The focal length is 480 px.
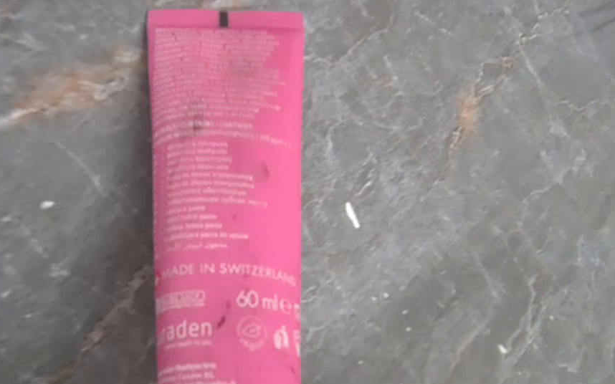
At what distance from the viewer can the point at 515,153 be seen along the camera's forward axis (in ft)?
0.778

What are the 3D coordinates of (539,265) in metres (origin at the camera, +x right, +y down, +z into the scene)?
(0.098, 0.032, 0.224)

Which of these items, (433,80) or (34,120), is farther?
(433,80)

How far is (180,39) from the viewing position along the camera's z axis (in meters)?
0.130

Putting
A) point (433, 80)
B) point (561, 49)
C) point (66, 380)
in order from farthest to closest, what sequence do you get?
point (561, 49) > point (433, 80) > point (66, 380)

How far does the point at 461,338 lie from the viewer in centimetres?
18.3

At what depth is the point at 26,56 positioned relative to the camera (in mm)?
120

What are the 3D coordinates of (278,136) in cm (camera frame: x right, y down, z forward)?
(-0.8, -1.2, 11.9)

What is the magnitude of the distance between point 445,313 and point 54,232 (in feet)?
0.448

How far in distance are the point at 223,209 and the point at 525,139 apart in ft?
0.597

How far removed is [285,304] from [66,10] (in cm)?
9.6

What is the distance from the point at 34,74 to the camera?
0.393ft

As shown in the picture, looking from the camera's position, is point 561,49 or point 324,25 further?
point 561,49

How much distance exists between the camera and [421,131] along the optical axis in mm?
204

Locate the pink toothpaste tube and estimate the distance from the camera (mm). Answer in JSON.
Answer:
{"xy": [226, 255], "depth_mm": 102}

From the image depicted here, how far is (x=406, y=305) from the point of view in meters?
0.172

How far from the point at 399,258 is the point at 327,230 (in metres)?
0.032

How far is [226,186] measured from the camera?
109mm
